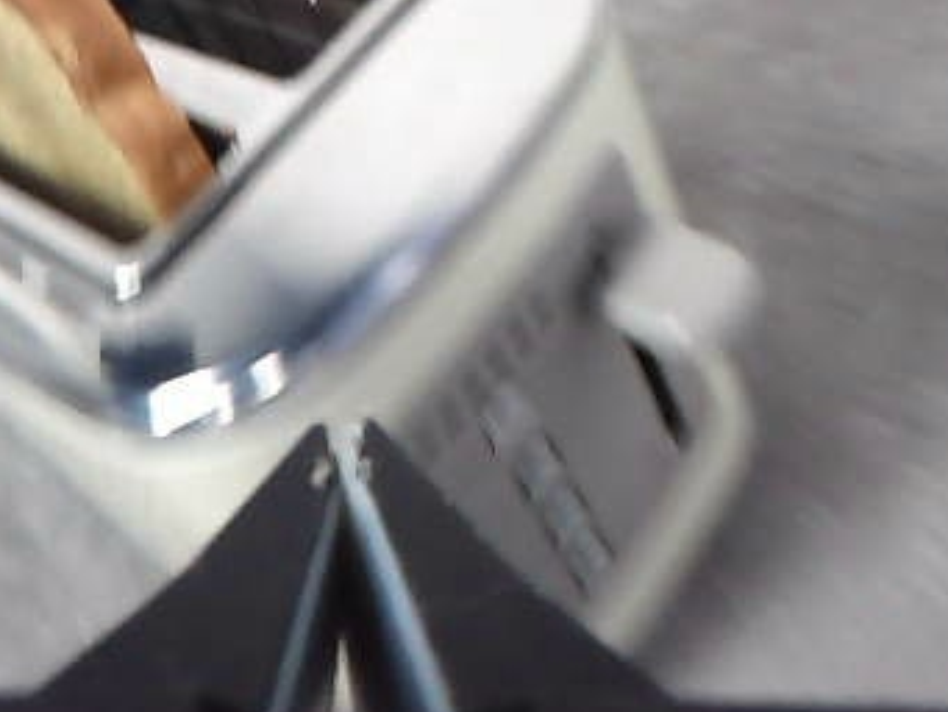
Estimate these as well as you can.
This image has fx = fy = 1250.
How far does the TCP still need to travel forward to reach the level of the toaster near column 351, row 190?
Roughly 12.7 cm
